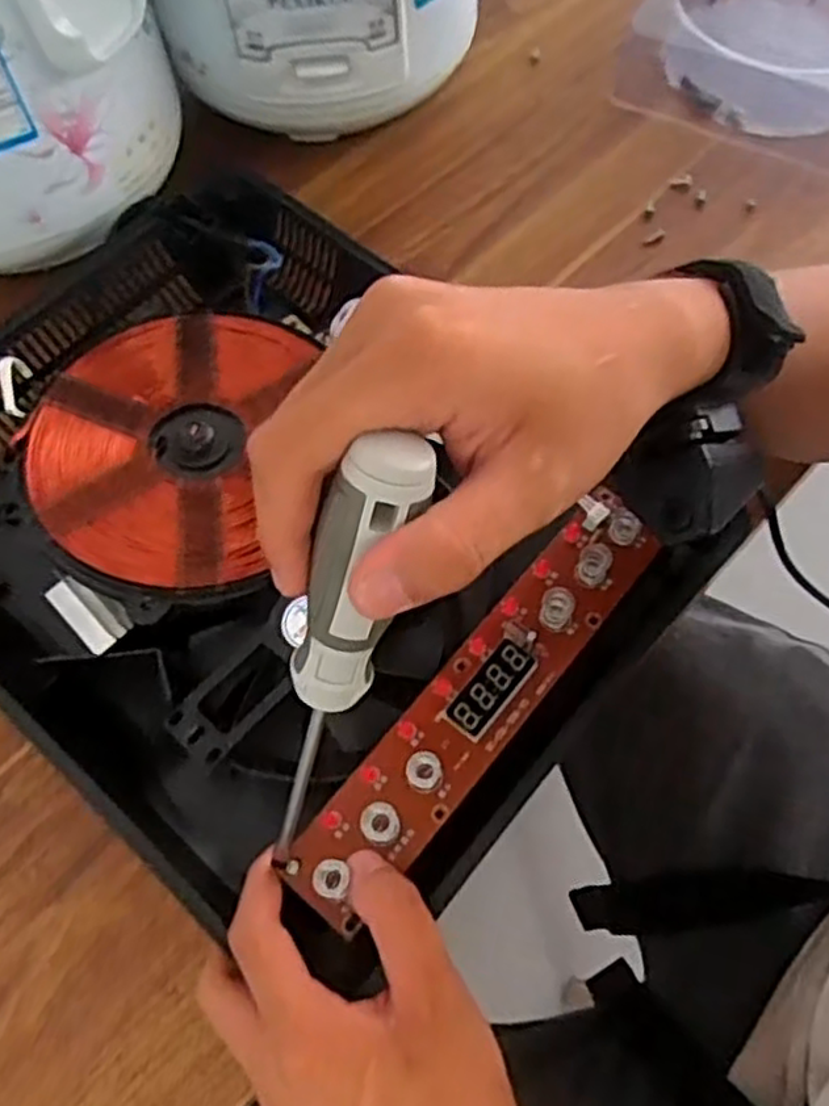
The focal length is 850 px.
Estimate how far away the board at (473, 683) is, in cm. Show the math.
Edge pixels: (636, 517), (310, 903)
Physical size ≈ 20.1 cm
Apparent size = √((636 - 310)² + (903 - 517)²) = 505 px
Depth = focal length × physical size / apparent size = 850 × 20.1 / 505 = 33.8 cm
